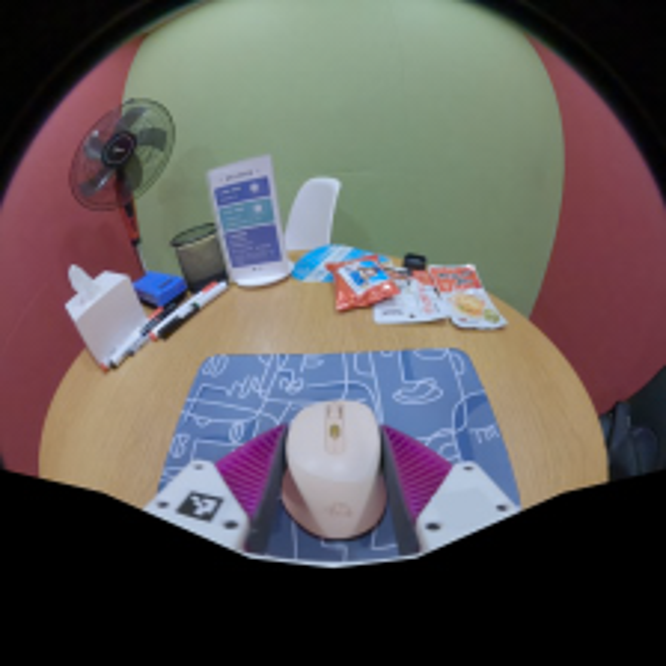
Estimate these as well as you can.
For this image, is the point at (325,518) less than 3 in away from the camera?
No
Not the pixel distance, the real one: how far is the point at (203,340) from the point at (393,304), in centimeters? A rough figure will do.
26 cm
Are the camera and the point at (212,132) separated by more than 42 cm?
Yes
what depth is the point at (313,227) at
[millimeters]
770 mm
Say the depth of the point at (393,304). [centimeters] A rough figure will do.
34 cm
